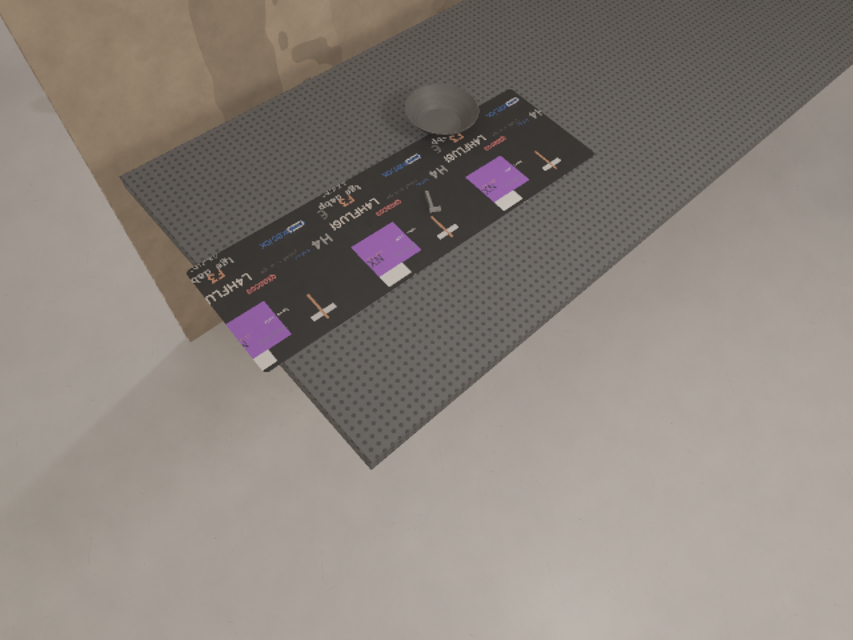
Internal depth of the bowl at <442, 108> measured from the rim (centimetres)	3.0 centimetres
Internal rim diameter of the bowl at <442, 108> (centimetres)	11.8 centimetres
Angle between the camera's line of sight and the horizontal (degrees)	59 deg
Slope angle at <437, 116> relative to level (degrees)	0 deg
